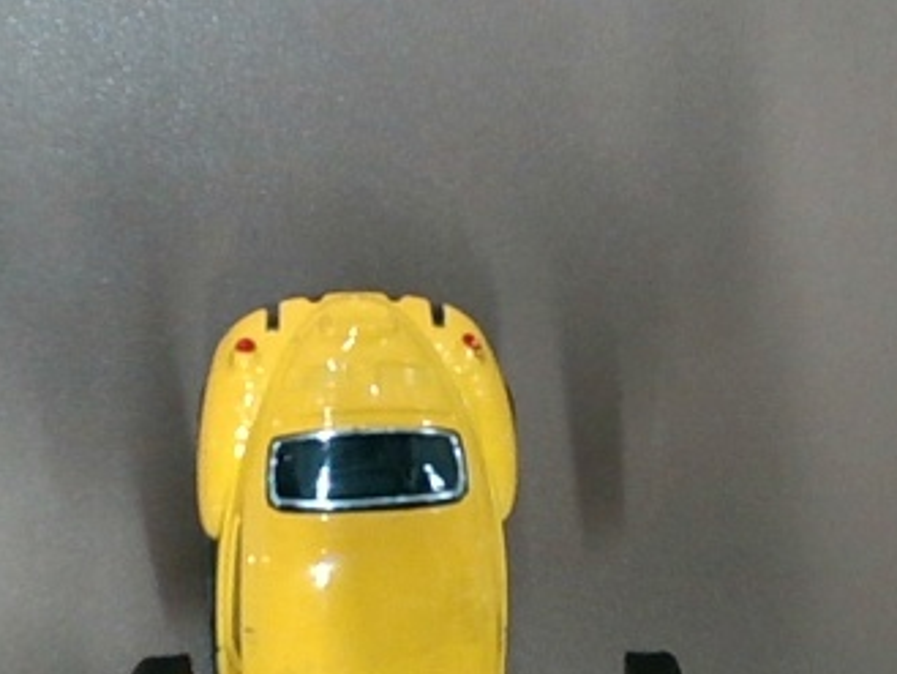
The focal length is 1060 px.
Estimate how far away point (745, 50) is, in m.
0.18
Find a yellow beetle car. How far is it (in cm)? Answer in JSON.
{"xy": [355, 451], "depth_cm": 14.6}
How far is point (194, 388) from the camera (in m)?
0.17
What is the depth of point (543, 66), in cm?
17.3
